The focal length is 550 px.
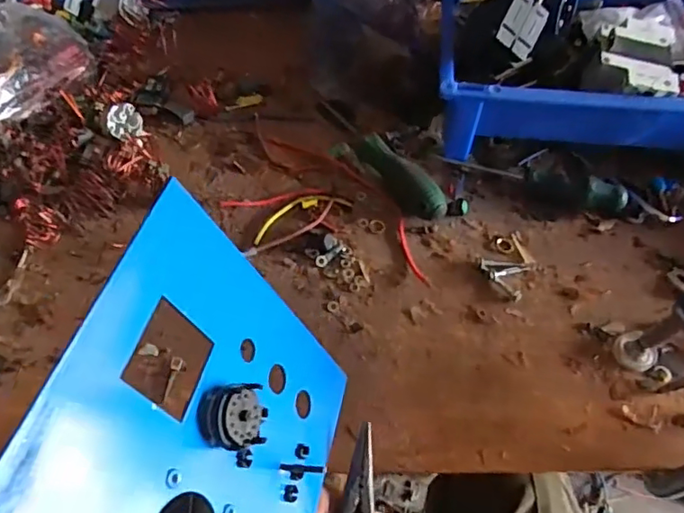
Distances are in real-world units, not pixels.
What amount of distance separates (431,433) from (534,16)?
0.35m

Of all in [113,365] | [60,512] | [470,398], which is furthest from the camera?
[470,398]

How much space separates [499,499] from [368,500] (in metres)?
0.30

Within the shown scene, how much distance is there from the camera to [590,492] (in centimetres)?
105.7

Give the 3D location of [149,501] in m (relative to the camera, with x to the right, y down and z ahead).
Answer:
(-0.065, 0.083, 0.186)

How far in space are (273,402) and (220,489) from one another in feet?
0.16

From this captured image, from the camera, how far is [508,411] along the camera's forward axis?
0.41m

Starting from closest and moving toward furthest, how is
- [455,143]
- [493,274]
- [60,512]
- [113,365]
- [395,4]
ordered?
[60,512] → [113,365] → [493,274] → [455,143] → [395,4]

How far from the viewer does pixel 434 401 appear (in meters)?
0.42

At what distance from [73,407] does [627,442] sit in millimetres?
373

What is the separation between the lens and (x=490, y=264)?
464 mm

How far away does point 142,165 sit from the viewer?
486mm

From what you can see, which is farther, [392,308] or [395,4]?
[395,4]

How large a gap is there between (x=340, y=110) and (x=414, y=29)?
11.9 centimetres

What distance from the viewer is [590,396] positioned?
40.9 cm

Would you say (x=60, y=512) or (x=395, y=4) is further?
(x=395, y=4)

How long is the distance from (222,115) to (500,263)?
0.31 meters

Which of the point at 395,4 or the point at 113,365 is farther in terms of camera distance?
the point at 395,4

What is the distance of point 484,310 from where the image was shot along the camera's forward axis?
1.459 ft

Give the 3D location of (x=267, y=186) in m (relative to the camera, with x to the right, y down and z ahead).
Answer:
(-0.070, -0.066, 0.523)

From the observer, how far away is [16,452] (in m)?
0.15

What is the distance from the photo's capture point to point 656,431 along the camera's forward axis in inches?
15.68

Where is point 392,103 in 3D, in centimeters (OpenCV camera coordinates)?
(5.3, -15.8, 57.4)
